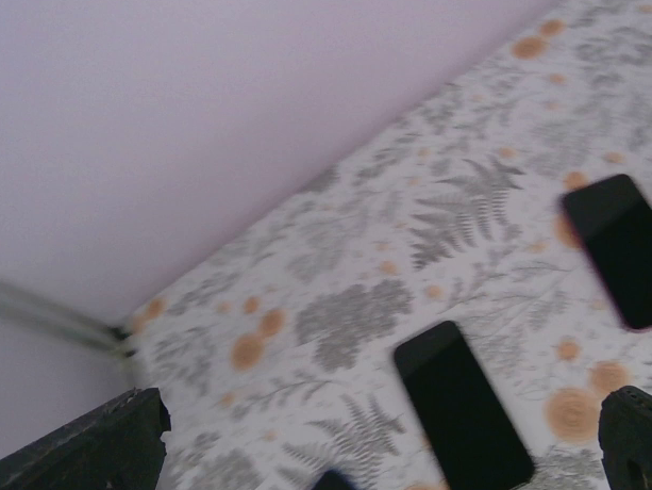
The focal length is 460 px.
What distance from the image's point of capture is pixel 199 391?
1.675 ft

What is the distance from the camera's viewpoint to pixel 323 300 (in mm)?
500

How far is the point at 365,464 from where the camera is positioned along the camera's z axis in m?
0.400

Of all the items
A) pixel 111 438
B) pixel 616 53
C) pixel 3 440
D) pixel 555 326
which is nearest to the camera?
pixel 111 438

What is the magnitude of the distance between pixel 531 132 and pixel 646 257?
0.186 m

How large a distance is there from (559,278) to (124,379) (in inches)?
20.20

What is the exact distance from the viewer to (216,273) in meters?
0.584

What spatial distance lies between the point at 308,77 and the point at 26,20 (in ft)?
0.800

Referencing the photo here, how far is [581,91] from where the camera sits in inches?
19.15

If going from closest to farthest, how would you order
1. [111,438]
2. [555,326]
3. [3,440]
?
[111,438] < [555,326] < [3,440]

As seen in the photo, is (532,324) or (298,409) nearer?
(532,324)

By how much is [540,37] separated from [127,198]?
521 millimetres

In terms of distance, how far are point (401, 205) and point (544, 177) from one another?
15.4 centimetres

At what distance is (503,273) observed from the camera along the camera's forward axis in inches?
16.83

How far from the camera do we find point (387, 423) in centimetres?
40.8

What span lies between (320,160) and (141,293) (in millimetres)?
282

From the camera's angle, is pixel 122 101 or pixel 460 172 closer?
pixel 122 101

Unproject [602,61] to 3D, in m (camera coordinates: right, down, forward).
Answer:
(0.316, -0.210, 0.494)

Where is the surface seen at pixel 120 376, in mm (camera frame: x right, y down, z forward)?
(-251, 162, 593)

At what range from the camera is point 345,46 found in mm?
489

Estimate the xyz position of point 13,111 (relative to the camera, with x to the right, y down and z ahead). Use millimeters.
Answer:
(-256, -110, 404)

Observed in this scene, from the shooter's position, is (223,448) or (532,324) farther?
(223,448)

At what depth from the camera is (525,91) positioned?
1.700ft
